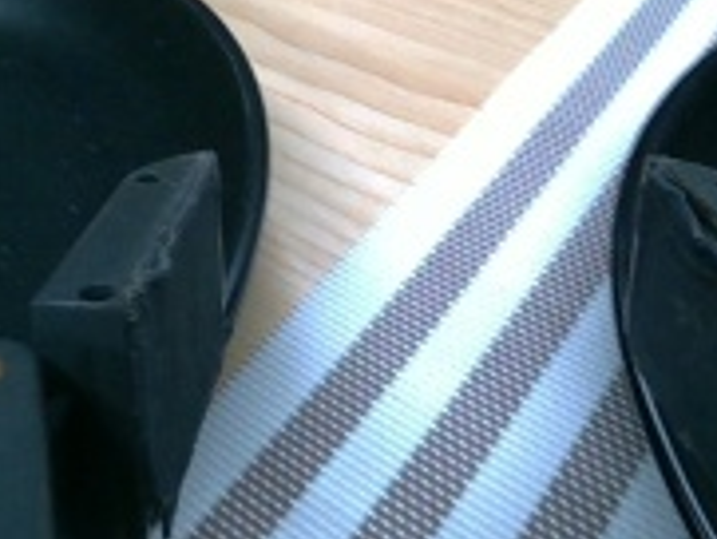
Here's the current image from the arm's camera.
camera distance: point (x=21, y=152) less than point (x=231, y=481)?

No

How far is the placemat at (x=473, y=374) away from point (x=532, y=69) in m? No need to be exact.

They're about 0.10 meters apart.

What is the distance between the camera and the placemat at (x=473, y=374) in m? No need to be exact.

Its depth is about 0.17 meters.

Find the real distance, not the image one, between point (x=639, y=77) and point (x=231, y=481). Answer in m. No need to be exact.

They're about 0.14 meters apart.

From the camera, how far is point (x=366, y=342) in m? No need to be exact.

0.17 meters, roughly.

Roughly how far is point (x=326, y=93) from point (x=21, y=152) in the actual scene in m? No need to be exact.

approx 0.08 meters

